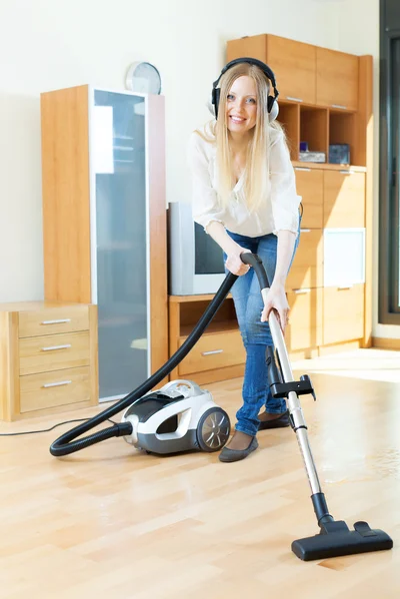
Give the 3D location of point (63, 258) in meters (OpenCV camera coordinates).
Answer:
(-0.67, -0.20, 4.06)

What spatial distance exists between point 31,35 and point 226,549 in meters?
2.95

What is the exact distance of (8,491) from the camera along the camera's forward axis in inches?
100

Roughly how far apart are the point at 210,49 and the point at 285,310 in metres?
3.23

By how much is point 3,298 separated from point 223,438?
1.59 m

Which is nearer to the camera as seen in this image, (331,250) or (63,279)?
(63,279)

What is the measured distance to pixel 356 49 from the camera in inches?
235

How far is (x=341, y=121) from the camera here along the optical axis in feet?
19.3

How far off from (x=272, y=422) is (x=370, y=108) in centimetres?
318

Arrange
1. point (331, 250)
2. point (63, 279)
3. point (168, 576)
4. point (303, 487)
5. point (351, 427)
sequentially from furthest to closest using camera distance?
point (331, 250), point (63, 279), point (351, 427), point (303, 487), point (168, 576)

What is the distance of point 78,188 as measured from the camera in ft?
12.9

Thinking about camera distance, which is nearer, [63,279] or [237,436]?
[237,436]

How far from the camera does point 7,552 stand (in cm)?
203

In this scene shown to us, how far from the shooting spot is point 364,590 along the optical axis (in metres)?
1.78

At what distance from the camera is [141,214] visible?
13.5 feet

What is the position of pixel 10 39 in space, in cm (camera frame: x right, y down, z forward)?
(-92, -126, 400)

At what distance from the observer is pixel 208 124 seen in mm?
2779

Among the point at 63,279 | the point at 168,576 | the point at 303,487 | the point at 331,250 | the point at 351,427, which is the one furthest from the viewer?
the point at 331,250

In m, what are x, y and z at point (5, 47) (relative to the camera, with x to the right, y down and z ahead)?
(-0.94, -1.21, 3.99)

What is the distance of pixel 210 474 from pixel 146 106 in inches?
81.9

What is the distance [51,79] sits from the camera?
4191 mm

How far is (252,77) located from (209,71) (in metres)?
2.60

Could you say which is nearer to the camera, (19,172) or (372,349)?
(19,172)
